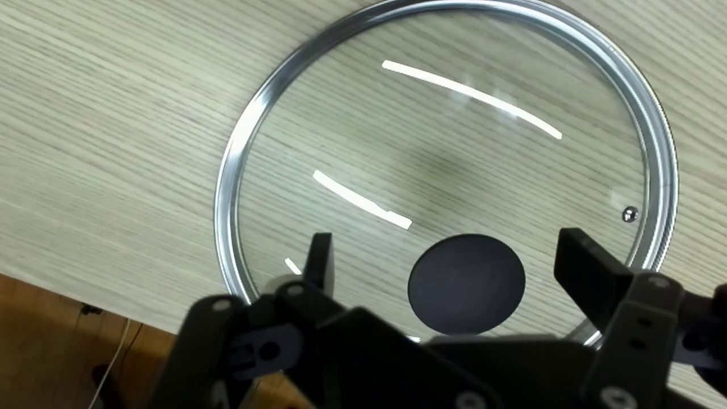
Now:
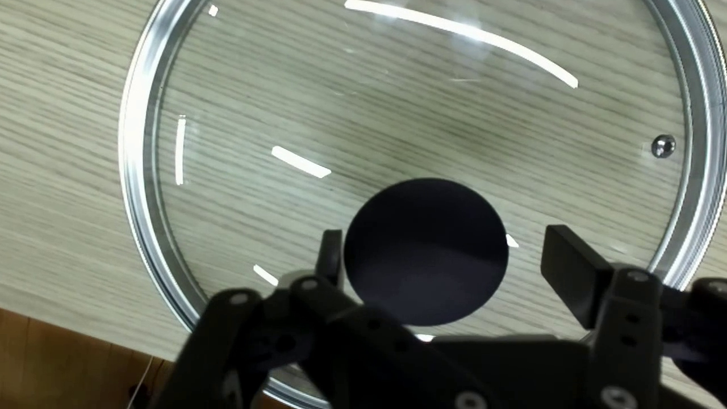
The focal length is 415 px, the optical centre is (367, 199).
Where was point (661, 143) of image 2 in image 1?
[629, 212]
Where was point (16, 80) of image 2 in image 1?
[127, 115]
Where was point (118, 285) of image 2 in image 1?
[186, 286]
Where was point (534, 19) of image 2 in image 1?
[547, 111]
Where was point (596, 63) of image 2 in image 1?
[587, 146]
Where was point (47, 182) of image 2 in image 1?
[138, 198]
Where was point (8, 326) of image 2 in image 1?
out of view
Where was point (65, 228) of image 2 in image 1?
[147, 236]
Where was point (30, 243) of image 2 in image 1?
[113, 247]
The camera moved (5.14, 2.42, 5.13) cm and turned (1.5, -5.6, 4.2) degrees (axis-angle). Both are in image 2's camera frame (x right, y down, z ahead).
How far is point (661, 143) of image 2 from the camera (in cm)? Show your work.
Same point in image 1: (629, 212)
Lens distortion: small
Corrected for the turn = (629, 212) rotated by (-1.5, 5.6, -4.2) degrees = (691, 202)
Disparity in y = 202 − 143 = 59 px
Pixels from centre = 202 − 199 = 3 px
Depth = (focal length × move down − pixels from centre × move ahead) ÷ disparity = (415 × 2.42 − 3 × 5.13) ÷ 59 = (1004.3 − 15.39) ÷ 59 = 988.91 ÷ 59 = 16.8 cm
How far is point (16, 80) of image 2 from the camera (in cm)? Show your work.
Same point in image 1: (127, 115)
Lens distortion: small
Corrected for the turn = (127, 115) rotated by (-1.5, 5.6, -4.2) degrees = (175, 145)
Disparity in x = 175 − 16 = 159 px
Pixels from centre = 175 − 367 = -192 px
Depth = (focal length × move right − pixels from centre × move ahead) ÷ disparity = (415 × 5.14 − (-192) × 5.13) ÷ 159 = (2133.1 − (-984.96)) ÷ 159 = 3118.06 ÷ 159 = 19.6 cm
